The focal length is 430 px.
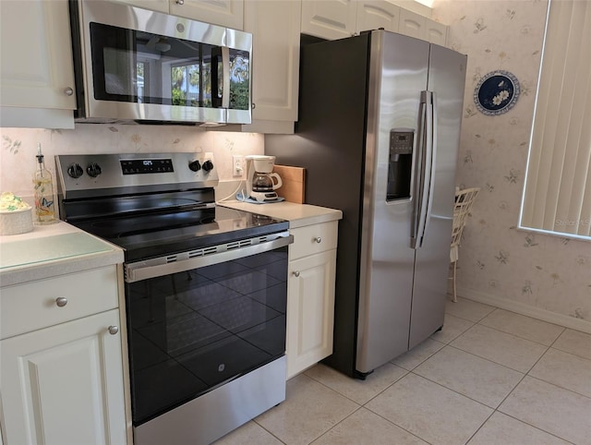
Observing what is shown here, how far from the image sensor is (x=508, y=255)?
127 inches

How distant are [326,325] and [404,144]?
1.01 meters

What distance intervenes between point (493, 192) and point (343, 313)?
5.58 ft

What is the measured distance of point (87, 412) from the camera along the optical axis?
1398 millimetres

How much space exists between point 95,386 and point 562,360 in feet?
8.29

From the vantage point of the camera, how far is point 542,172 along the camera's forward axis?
2971 millimetres

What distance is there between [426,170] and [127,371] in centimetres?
166

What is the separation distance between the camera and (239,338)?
181cm

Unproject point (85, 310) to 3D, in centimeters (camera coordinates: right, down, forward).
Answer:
(-65, 27, 134)

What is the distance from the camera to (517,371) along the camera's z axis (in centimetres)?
241

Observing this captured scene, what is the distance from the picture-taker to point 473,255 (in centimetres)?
340

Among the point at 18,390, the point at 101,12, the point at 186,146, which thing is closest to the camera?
the point at 18,390

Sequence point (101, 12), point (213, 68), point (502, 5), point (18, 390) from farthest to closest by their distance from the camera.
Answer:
1. point (502, 5)
2. point (213, 68)
3. point (101, 12)
4. point (18, 390)

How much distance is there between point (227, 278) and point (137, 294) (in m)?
0.38

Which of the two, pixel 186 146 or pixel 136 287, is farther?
pixel 186 146

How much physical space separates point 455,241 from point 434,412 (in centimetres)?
149

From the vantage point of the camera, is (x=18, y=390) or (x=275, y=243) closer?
(x=18, y=390)

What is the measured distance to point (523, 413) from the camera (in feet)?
6.73

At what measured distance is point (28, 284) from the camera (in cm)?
121

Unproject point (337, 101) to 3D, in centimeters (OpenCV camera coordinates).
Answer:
(21, -60, 212)

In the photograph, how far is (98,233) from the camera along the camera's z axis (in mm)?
1591

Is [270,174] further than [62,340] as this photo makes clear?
Yes

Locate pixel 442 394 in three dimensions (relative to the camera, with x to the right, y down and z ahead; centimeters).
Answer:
(75, 87, 218)
